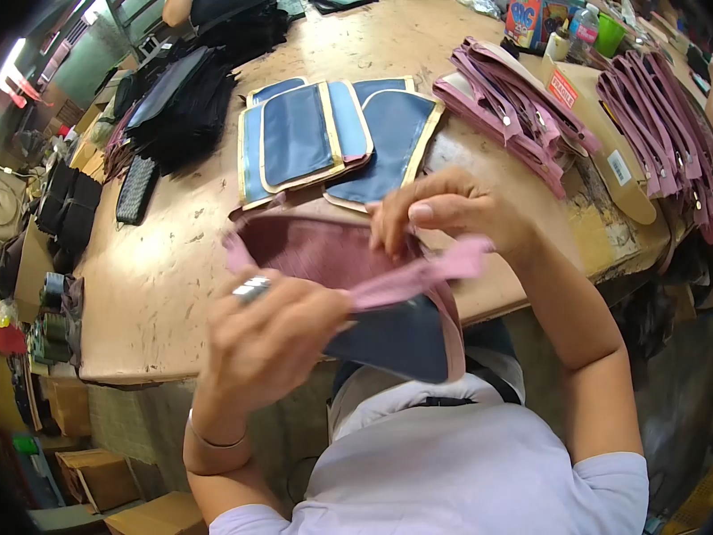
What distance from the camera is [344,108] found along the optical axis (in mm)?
385

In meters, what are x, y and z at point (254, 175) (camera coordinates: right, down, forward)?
(-0.155, -0.137, 0.375)

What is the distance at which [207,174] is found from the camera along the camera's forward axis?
422 mm

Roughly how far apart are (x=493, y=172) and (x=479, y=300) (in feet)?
0.580

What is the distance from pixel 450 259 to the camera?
138mm

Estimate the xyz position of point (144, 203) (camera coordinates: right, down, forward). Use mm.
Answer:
(-446, -133, 434)

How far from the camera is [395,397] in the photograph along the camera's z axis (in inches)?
12.41

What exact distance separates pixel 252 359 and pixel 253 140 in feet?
1.296

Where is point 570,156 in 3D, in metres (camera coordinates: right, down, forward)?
(0.310, -0.165, 0.285)

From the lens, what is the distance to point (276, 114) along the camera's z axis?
40.1 centimetres

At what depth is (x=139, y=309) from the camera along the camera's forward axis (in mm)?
389

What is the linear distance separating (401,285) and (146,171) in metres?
0.612

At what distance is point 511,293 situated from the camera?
0.946 feet

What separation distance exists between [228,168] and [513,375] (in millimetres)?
590

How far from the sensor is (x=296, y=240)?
22.8 cm

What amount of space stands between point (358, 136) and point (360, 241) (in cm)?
22.2

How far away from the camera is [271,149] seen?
37.9 centimetres
